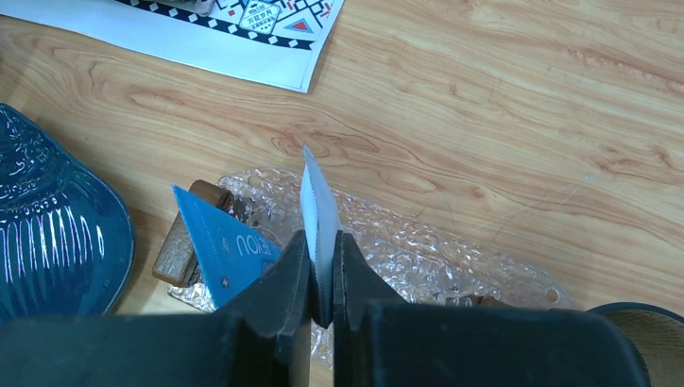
Q1. Is the camera closer to point [125, 235] than to point [97, 154]?
A1. yes

Q2. From this vantage point, how far off is point [167, 99]? Tell me briefly.
A2. 321 millimeters, roughly.

Q3. Tell me the distance from the viewpoint to point [186, 120]. Answer in a sentence.
A3. Its depth is about 317 millimeters.

Q4. Based on this photo, what's the distance between point [561, 38] and point [125, 142]? Tell me briefly.
A4. 358 millimeters

Q5. Please tell me the depth of point [125, 142] as seen from the camera. Tell me briefly.
A5. Estimated at 314 millimeters.

